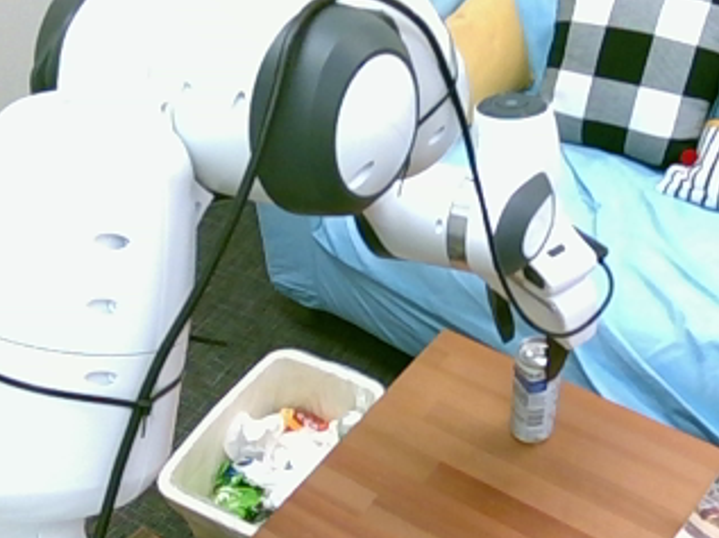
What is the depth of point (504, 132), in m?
0.82
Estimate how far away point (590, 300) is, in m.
0.93
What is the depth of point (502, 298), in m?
1.07
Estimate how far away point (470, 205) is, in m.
0.81
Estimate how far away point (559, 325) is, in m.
0.95
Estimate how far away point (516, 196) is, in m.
0.80
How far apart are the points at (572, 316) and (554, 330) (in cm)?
4.4
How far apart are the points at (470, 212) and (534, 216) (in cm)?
5.7
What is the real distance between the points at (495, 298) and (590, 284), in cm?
17.1
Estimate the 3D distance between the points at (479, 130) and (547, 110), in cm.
6.8
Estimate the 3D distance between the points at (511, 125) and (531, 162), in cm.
3.8
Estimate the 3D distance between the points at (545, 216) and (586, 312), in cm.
14.0
